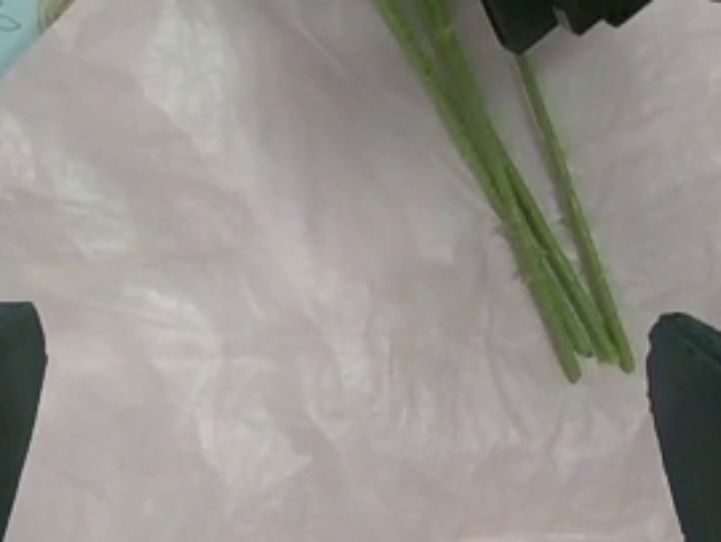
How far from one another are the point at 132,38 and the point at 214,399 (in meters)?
0.132

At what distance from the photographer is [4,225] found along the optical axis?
367 mm

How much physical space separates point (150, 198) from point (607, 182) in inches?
6.88

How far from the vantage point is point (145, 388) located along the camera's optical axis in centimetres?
37.7

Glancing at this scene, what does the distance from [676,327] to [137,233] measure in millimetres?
266

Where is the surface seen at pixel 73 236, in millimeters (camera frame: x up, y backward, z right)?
(13, -371, -102)

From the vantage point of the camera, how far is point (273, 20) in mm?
379

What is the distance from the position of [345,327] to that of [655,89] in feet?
0.506

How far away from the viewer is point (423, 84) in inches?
15.53

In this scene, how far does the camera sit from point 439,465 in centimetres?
39.8

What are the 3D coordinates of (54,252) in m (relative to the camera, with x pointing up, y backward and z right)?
(0.007, -0.370, -0.108)

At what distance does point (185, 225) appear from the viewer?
37.9cm

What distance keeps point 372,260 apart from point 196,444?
0.093 metres

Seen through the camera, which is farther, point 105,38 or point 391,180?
point 391,180

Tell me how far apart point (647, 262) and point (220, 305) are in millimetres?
166

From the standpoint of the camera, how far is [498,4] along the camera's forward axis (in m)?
0.313

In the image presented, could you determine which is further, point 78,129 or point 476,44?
point 476,44

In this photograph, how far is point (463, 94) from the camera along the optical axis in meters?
0.394

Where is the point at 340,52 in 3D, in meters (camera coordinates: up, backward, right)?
(0.082, -0.388, -0.007)

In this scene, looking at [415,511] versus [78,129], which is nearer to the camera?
[78,129]

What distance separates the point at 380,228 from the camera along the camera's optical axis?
0.393 m
